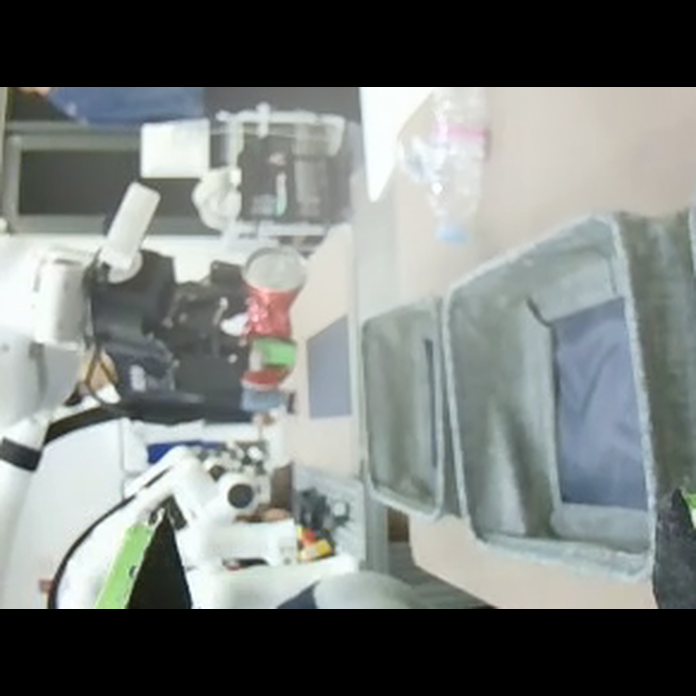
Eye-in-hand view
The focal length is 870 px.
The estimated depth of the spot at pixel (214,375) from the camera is 2 feet.
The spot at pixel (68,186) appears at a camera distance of 19 feet.
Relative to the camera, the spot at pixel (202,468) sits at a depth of 7 feet.
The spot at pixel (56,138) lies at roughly 19 feet from the camera.
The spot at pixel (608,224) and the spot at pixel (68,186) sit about 19 feet from each other.
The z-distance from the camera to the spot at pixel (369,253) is 6 feet.
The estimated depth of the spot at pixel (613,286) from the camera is 2 feet.
